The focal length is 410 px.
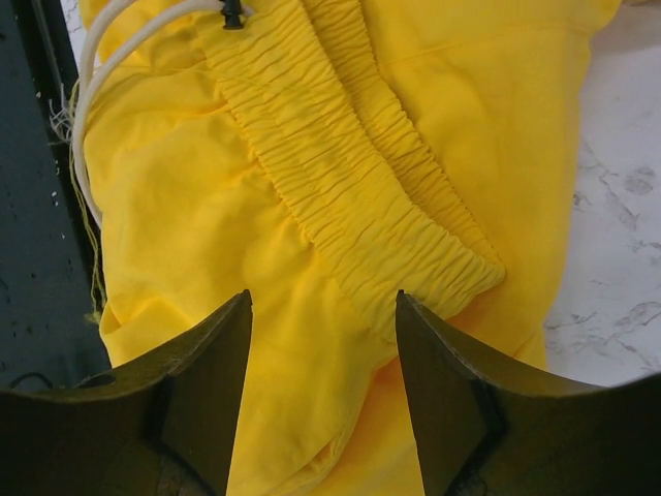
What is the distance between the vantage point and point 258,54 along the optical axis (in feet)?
0.546

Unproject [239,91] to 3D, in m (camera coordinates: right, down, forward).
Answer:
(-0.038, -0.067, 0.171)

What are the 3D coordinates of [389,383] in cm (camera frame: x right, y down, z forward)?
(2.8, 6.1, 18.1)

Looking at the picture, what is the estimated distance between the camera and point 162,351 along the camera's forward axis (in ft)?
0.307

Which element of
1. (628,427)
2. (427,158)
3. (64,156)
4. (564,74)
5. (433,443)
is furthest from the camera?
(64,156)

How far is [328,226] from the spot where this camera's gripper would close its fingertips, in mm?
37

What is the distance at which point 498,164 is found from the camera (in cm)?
16.1

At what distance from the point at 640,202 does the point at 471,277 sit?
4.19 inches

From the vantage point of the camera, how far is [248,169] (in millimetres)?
177

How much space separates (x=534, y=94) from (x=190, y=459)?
159 millimetres

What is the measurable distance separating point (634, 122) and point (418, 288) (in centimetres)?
13.4

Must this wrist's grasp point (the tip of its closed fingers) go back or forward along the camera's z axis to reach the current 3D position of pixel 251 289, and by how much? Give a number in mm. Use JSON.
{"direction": "forward", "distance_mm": 28}

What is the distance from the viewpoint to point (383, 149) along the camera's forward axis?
0.176m

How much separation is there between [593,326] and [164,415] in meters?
0.212

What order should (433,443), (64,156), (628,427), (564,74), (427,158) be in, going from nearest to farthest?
(628,427) → (433,443) → (564,74) → (427,158) → (64,156)

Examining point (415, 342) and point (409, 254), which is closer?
point (415, 342)

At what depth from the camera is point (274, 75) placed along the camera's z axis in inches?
6.57

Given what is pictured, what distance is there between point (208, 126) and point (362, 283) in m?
0.094

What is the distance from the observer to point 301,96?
16.7 cm

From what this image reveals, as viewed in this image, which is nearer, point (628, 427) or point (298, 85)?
point (628, 427)

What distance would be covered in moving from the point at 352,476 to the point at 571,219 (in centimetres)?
16.0

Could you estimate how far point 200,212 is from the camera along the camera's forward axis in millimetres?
172

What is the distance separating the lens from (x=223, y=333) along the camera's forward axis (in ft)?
0.360

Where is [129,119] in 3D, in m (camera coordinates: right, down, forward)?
(-0.091, -0.059, 0.182)

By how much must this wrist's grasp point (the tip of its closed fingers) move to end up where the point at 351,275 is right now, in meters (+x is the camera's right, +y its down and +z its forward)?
(0.011, -0.010, 0.015)

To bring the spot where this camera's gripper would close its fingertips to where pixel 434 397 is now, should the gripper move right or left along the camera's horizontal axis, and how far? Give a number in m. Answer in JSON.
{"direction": "right", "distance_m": 0.027}
